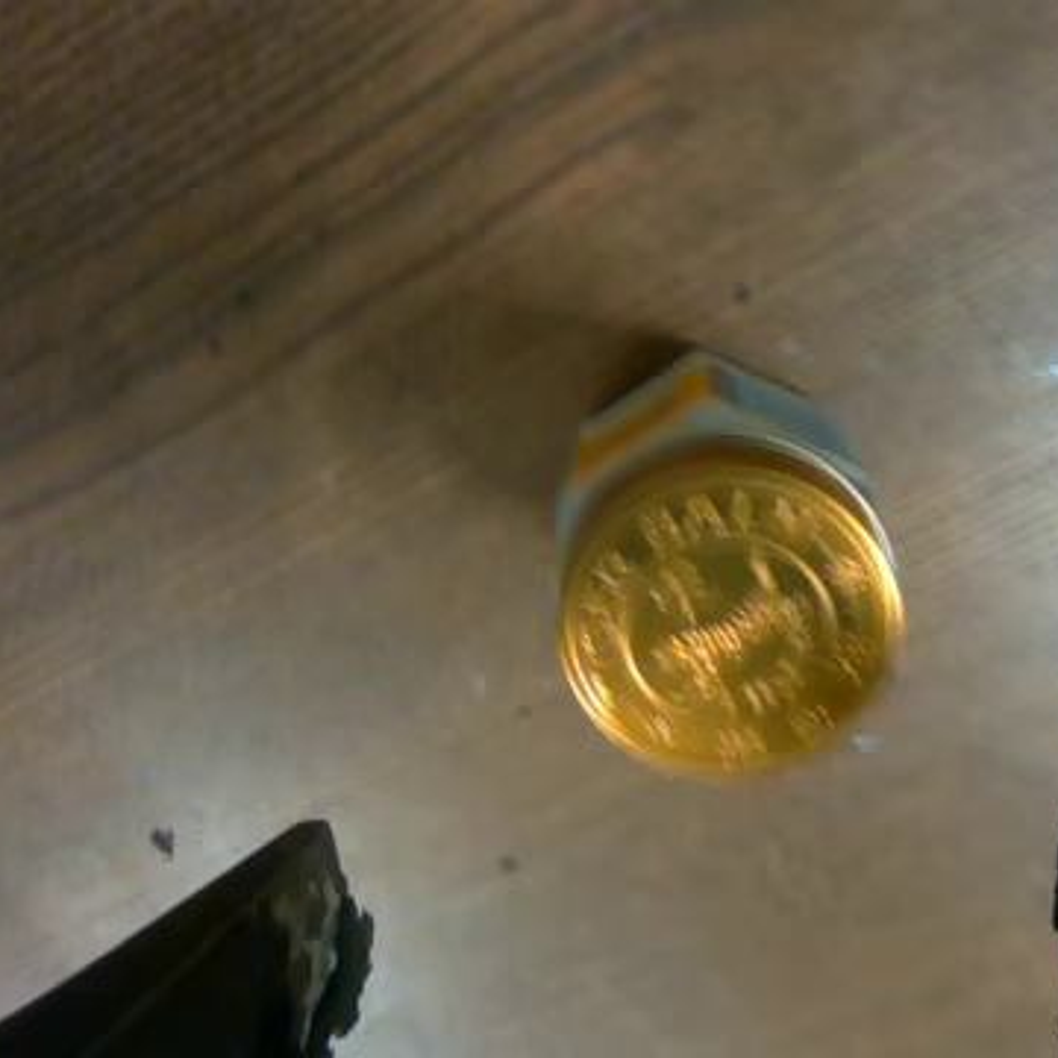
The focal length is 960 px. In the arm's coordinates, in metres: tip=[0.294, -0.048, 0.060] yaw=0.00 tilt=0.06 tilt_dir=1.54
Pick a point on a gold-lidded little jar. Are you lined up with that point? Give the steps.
Gold-lidded little jar: pixel (727, 562)
Going straight down, the gripper lands at: (663, 763)
Offset right in the image ~ 0.006 m
Offset up in the image ~ 0.026 m
Image right, in the arm's axes = (cos(yaw), sin(yaw)) = (cos(0.00), sin(0.00)) = (1.000, 0.000)
Image up, in the arm's axes = (-sin(yaw), cos(yaw)) = (0.000, 1.000)
Move = offset right * image right + offset up * image up = 0.006 * (1.000, 0.000) + 0.026 * (0.000, 1.000) = (0.006, 0.026) m
Goal = tip + move = (0.294, -0.048) + (0.006, 0.026) = (0.300, -0.022) m
Length of the move = sqrt(0.006**2 + 0.026**2) = 0.027 m
Lined up (within 0.02 m)? 0.027 >= 0.02, so no
